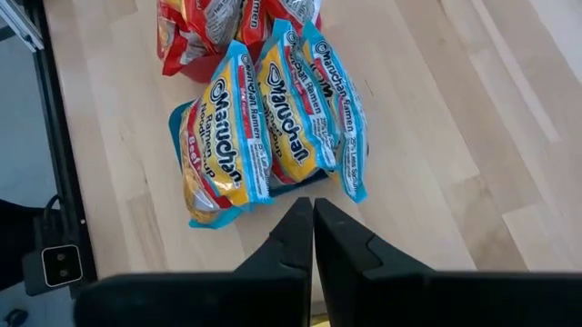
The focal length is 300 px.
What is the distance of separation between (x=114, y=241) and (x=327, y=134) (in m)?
0.311

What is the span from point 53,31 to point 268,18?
1.217ft

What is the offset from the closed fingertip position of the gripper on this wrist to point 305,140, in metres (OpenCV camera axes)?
(0.002, -0.036, 0.121)

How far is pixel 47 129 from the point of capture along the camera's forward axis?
409 millimetres

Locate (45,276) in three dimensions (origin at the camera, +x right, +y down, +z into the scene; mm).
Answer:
(-262, 122, 314)

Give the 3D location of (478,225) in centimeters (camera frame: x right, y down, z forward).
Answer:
(20.6, 6.8, 31.7)

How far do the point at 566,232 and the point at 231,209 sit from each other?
344 millimetres

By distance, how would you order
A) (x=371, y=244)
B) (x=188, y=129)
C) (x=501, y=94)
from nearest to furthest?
(x=371, y=244) < (x=188, y=129) < (x=501, y=94)

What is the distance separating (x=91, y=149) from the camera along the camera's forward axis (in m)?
0.397

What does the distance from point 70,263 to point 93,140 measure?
0.525ft

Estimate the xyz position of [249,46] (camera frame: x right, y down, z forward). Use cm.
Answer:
(-3.8, -11.4, 28.7)

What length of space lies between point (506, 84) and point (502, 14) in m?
0.089

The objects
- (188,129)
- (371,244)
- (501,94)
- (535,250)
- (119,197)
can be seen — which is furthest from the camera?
(119,197)

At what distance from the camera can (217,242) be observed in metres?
0.352

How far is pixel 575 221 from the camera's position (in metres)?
0.306

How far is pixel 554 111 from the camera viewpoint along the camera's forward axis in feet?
1.073

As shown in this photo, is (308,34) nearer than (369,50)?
Yes

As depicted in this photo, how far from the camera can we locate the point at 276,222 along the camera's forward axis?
0.347 metres

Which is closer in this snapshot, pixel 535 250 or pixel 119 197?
pixel 535 250

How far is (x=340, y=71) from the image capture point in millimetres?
222

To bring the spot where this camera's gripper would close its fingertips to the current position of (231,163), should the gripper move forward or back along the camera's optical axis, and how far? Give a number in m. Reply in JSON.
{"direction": "forward", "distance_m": 0.120}

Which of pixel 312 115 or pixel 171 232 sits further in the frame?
pixel 171 232

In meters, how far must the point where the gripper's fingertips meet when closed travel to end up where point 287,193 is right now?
0.243

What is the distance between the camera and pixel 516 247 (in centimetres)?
30.9

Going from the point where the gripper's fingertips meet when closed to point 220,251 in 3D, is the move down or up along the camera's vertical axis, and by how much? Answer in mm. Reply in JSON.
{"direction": "down", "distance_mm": 86}

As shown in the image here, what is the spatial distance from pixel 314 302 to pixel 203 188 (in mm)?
182

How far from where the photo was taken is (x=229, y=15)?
291mm
